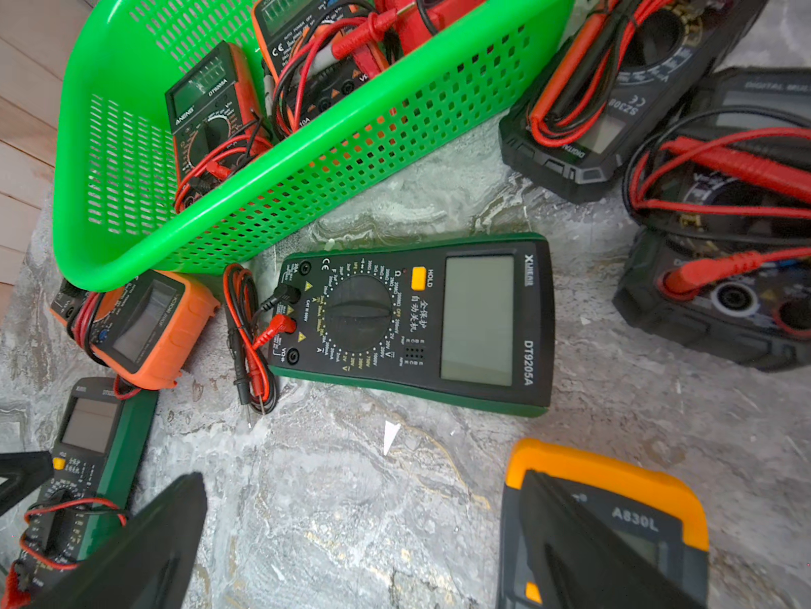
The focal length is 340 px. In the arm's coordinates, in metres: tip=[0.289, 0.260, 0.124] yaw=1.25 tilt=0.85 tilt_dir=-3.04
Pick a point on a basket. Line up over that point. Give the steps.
Basket: pixel (119, 233)
Where the gripper would land: (453, 452)
Error right in the picture ≈ -0.228 m
Error up in the picture ≈ 0.140 m
Picture right, in the arm's axes = (cos(yaw), sin(yaw)) = (cos(1.25), sin(1.25)) = (0.315, 0.949)
Picture up, in the arm's axes = (-sin(yaw), cos(yaw)) = (-0.949, 0.315)
Move = error right × picture right + error up × picture up = -0.228 × (0.315, 0.949) + 0.140 × (-0.949, 0.315) = (-0.205, -0.172) m
New position = tip + move = (0.289, 0.260) + (-0.205, -0.172) = (0.084, 0.088) m
Distance to move = √((-0.205)² + (-0.172)²) = 0.268 m
Already lined up (within 0.02 m)? 0.268 ≥ 0.02, so no
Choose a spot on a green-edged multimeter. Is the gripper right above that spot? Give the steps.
Green-edged multimeter: pixel (430, 322)
Where the gripper would land: (453, 452)
Error right in the picture ≈ -0.002 m
Error up in the picture ≈ 0.065 m
Picture right, in the arm's axes = (cos(yaw), sin(yaw)) = (cos(1.25), sin(1.25)) = (0.315, 0.949)
Picture up, in the arm's axes = (-sin(yaw), cos(yaw)) = (-0.949, 0.315)
Move = error right × picture right + error up × picture up = -0.002 × (0.315, 0.949) + 0.065 × (-0.949, 0.315) = (-0.062, 0.019) m
New position = tip + move = (0.289, 0.260) + (-0.062, 0.019) = (0.227, 0.279) m
Distance to move = √((-0.062)² + 0.019²) = 0.065 m
Lined up (within 0.02 m)? 0.065 ≥ 0.02, so no
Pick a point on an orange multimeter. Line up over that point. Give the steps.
Orange multimeter: pixel (639, 504)
Where the gripper would land: (453, 452)
Error right in the picture ≈ 0.079 m
Error up in the picture ≈ -0.012 m
Picture right, in the arm's axes = (cos(yaw), sin(yaw)) = (cos(1.25), sin(1.25)) = (0.315, 0.949)
Picture up, in the arm's axes = (-sin(yaw), cos(yaw)) = (-0.949, 0.315)
Move = error right × picture right + error up × picture up = 0.079 × (0.315, 0.949) + (-0.012) × (-0.949, 0.315) = (0.036, 0.071) m
New position = tip + move = (0.289, 0.260) + (0.036, 0.071) = (0.325, 0.331) m
Distance to move = √(0.036² + 0.071²) = 0.080 m
Already lined up (within 0.02 m)? 0.080 ≥ 0.02, so no
